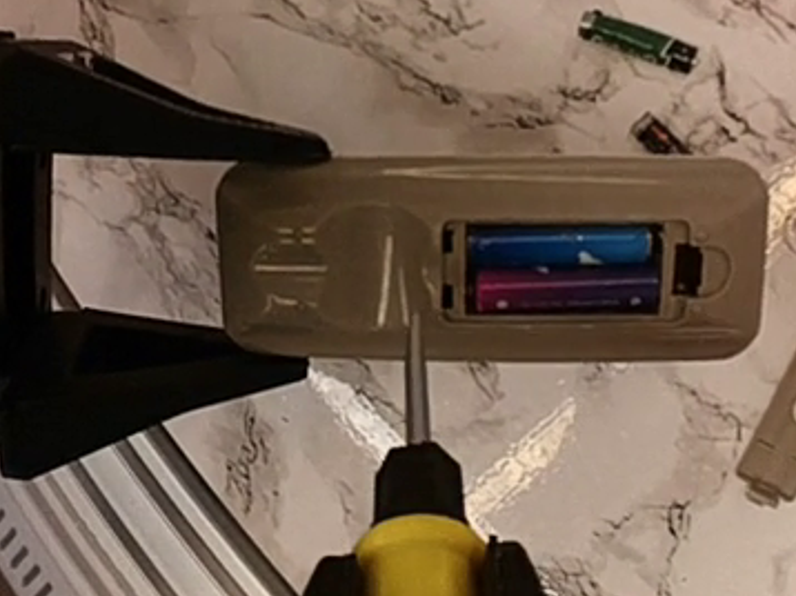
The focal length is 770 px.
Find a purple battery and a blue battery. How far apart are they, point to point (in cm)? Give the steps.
Purple battery: at (579, 290), depth ~ 16.8 cm
Blue battery: at (494, 245), depth ~ 17.0 cm
Difference across the image ~ 2.2 cm
Depth difference = 17.0 - 16.8 = 0.2 cm
Straight-line distance = sqrt(difference across the image**2 + depth difference**2) = sqrt(2.2**2 + 0.2**2) = 2.2 cm
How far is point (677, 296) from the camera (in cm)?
16.6
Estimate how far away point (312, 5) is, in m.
0.307
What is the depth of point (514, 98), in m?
0.273
